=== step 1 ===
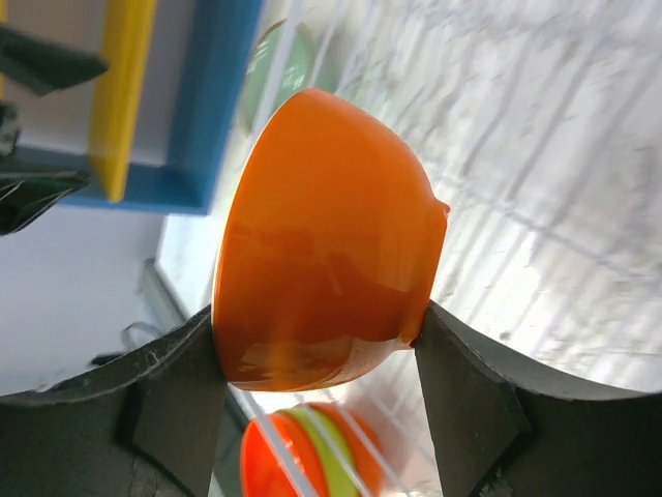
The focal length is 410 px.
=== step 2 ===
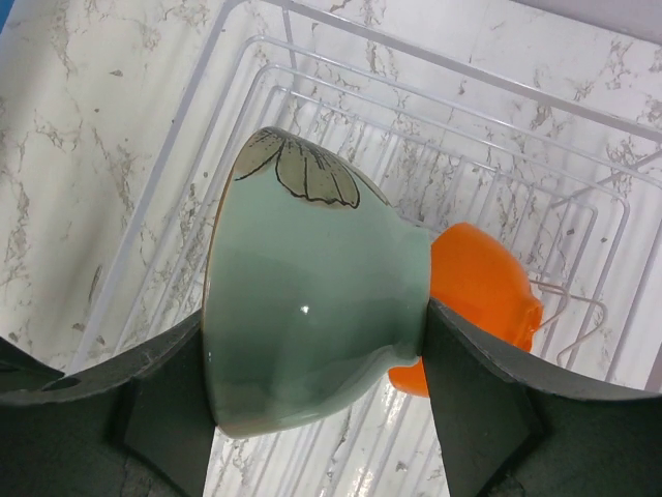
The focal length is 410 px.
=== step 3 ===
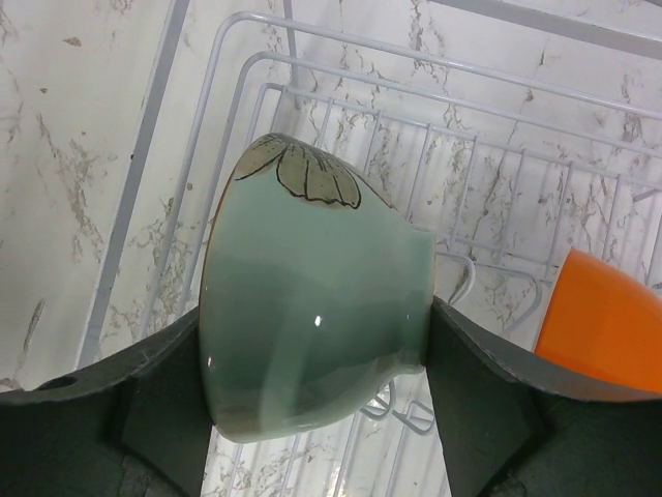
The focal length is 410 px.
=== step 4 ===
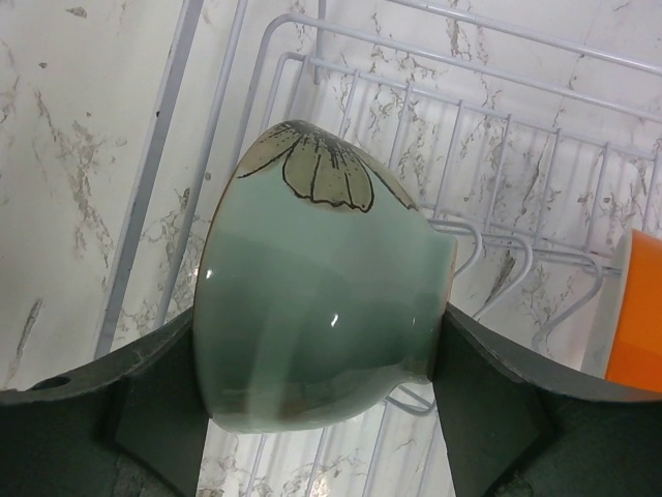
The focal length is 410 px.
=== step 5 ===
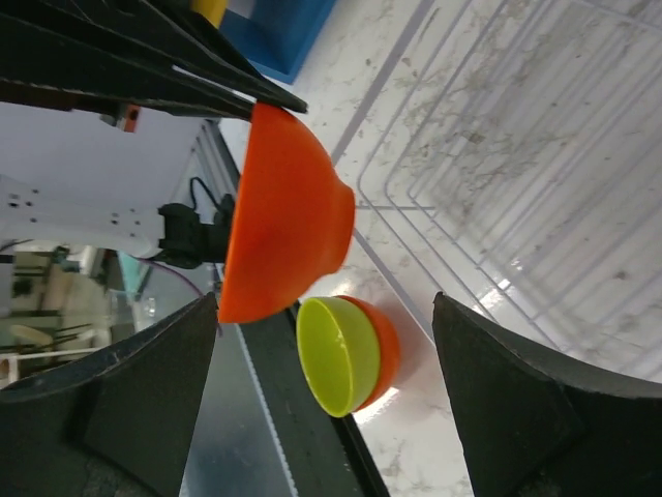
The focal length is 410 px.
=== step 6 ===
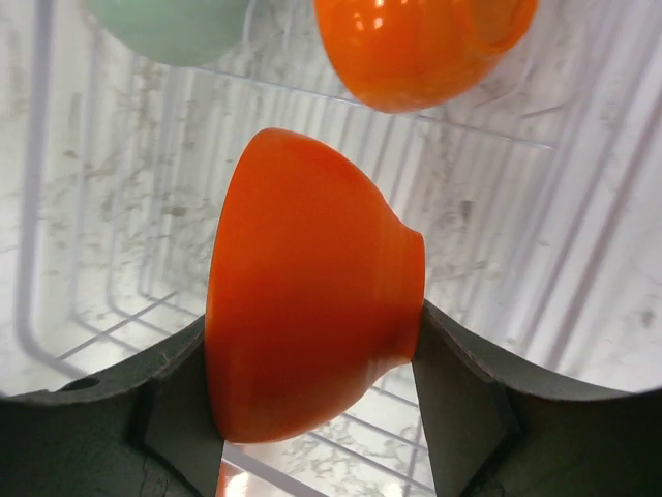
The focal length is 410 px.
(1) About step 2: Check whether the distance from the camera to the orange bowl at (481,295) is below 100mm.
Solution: no
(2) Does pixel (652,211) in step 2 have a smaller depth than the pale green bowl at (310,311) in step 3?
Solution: no
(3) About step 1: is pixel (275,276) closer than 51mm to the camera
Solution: no
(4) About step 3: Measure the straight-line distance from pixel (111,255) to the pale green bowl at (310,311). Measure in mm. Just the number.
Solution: 207
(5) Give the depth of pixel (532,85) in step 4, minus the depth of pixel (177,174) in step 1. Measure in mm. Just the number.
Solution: -464
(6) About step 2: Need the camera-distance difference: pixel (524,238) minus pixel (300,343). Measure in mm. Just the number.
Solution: 226
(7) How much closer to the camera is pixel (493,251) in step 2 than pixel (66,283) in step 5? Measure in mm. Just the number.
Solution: 4614
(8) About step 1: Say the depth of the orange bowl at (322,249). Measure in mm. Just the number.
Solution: 111
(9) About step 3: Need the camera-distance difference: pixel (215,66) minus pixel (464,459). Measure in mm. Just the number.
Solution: 165
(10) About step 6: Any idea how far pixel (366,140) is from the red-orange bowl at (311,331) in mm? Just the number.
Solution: 210
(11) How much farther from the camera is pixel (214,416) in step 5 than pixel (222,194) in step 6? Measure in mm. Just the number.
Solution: 372
